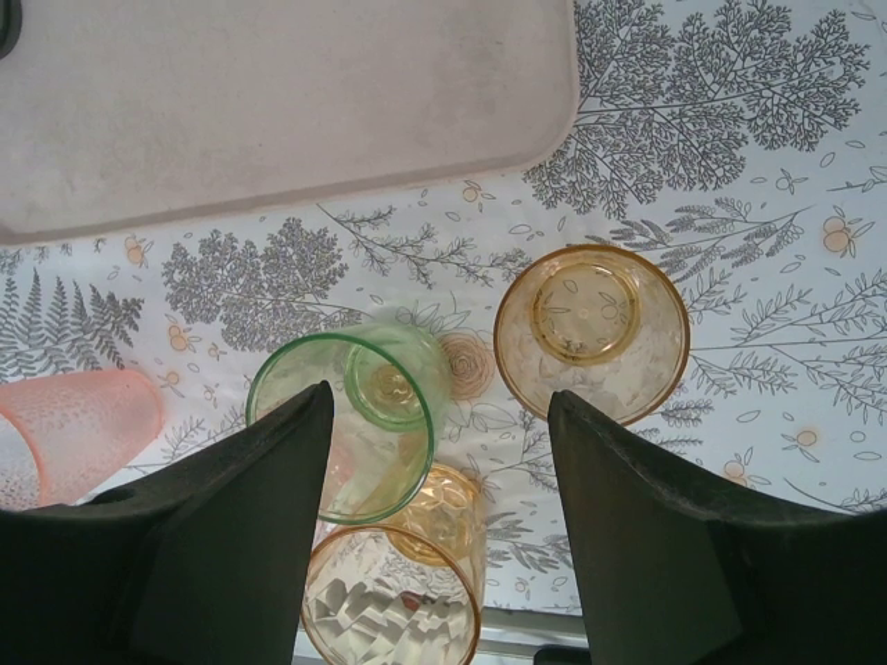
- An arrow drawn on the photo from the green plastic tumbler @ (392,423) to the pink-rimmed tumbler @ (72,428) points which way horizontally, right or left?
[A] left
[B] right
- [A] left
- If a vertical crop line were drawn between the green plastic tumbler @ (392,423) and the pink-rimmed tumbler @ (72,428), which side, right or left, should you keep to retain the green plastic tumbler @ (392,423)?
[A] left
[B] right
- [B] right
